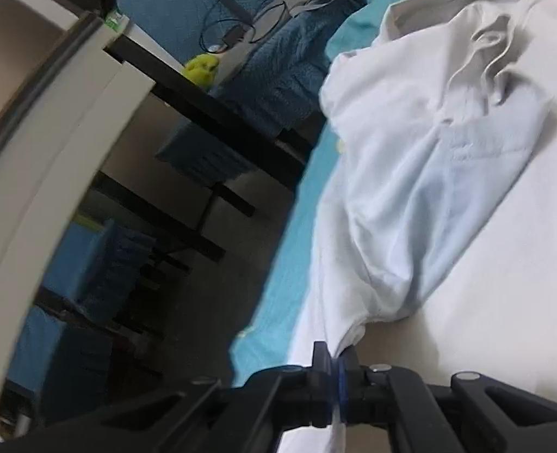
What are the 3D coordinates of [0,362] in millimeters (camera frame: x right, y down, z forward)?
(-423, 189, 473)

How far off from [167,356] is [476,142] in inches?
62.07

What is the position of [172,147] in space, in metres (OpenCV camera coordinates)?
(-0.350, -0.259, 1.278)

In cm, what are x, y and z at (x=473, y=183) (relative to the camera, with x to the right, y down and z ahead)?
(9.5, -2.2, 18.1)

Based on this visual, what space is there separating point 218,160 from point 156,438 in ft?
3.991

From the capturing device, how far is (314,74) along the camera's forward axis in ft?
3.088

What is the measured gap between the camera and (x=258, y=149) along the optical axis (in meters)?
0.847

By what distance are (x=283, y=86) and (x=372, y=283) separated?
90.5cm

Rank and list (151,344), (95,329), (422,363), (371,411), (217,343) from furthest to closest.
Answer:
(151,344), (95,329), (217,343), (422,363), (371,411)

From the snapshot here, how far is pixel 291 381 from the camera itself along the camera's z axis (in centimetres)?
9.5

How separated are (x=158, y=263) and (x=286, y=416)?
1882 millimetres

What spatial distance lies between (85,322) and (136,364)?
0.973 ft

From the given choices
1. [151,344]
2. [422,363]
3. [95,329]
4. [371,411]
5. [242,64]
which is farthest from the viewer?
[151,344]

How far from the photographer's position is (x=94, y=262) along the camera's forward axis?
1.554 meters

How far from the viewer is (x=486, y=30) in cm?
22.8

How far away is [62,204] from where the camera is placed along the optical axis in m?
0.584

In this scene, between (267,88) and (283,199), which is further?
(283,199)

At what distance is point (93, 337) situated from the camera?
1.419 meters

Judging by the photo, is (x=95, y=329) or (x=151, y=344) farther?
(x=151, y=344)

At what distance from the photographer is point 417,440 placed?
58 mm

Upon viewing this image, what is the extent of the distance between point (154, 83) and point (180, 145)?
53.4 cm

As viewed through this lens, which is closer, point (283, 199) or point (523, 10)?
point (523, 10)

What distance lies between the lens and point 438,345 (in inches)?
6.59
